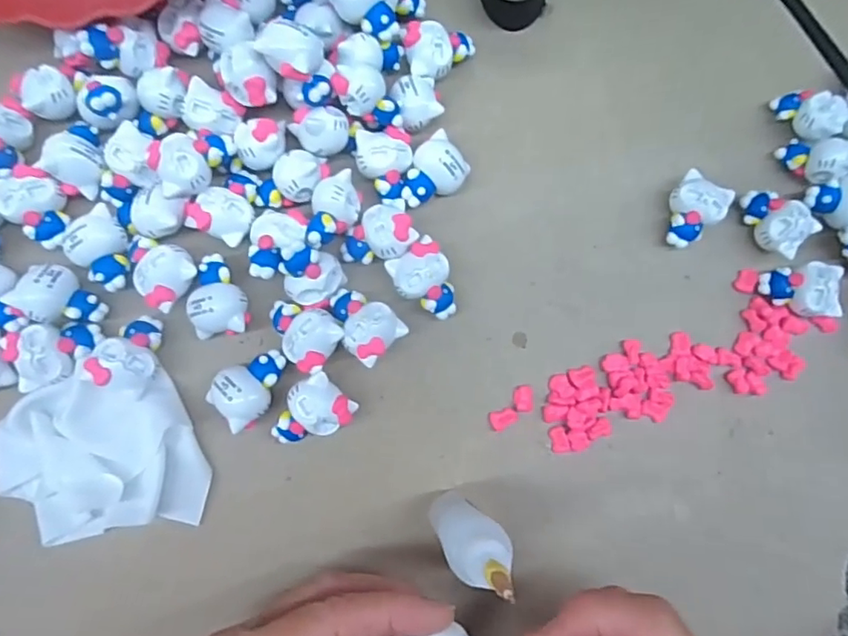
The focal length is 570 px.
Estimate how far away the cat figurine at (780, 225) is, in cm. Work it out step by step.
Opposite edges: (739, 198), (796, 253)
Physical size ≈ 3.8 cm
Size in pixels = √((796 - 739)² + (253 - 198)²) = 79 px
Depth = focal length × physical size / size in pixels = 570 × 3.8 / 79 = 27.4 cm
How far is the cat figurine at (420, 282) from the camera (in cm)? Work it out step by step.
Opposite edges: (411, 245), (453, 314)
Physical size ≈ 3.7 cm
Size in pixels = √((453 - 411)² + (314 - 245)²) = 81 px
Depth = focal length × physical size / size in pixels = 570 × 3.7 / 81 = 26.0 cm
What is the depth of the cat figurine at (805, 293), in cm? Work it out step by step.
Opposite edges: (756, 288), (839, 290)
Physical size ≈ 4.0 cm
Size in pixels = √((839 - 756)² + (290 - 288)²) = 83 px
Depth = focal length × physical size / size in pixels = 570 × 4.0 / 83 = 27.5 cm
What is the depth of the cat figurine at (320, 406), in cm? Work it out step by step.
Opposite edges: (333, 383), (278, 441)
Physical size ≈ 3.4 cm
Size in pixels = √((333 - 278)² + (441 - 383)²) = 80 px
Depth = focal length × physical size / size in pixels = 570 × 3.4 / 80 = 24.2 cm
